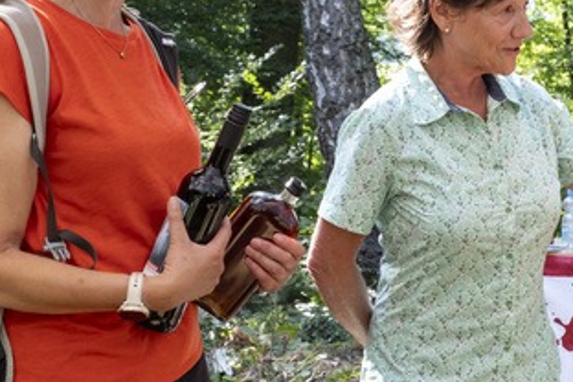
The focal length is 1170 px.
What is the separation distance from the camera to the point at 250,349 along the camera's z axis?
6.44m

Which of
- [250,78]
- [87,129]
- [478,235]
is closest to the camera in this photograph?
[87,129]

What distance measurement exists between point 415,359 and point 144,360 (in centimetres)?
75

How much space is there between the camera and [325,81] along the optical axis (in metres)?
7.58

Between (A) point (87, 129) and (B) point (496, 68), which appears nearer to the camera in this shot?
(A) point (87, 129)

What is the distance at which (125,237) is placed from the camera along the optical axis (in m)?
2.00

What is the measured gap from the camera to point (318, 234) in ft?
8.86

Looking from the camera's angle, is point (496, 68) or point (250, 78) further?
point (250, 78)

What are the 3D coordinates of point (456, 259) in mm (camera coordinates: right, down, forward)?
(367, 149, 2512)

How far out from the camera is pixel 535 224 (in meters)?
2.54

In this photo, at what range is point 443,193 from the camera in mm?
2503

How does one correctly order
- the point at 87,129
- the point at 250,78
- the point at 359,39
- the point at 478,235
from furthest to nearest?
1. the point at 250,78
2. the point at 359,39
3. the point at 478,235
4. the point at 87,129

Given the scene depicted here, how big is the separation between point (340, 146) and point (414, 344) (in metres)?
0.48

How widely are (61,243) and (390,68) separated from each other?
16.2m

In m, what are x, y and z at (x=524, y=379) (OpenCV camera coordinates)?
(0.53, 0.42, 2.58)

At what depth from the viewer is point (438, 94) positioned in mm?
2581

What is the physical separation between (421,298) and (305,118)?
14368mm

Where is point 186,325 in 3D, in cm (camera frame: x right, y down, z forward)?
(-18, 25, 214)

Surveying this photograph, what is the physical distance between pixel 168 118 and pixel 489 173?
80 centimetres

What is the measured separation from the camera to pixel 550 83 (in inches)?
811

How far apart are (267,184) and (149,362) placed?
8261 millimetres

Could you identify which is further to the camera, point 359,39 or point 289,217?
point 359,39

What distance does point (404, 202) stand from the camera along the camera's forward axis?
253 cm
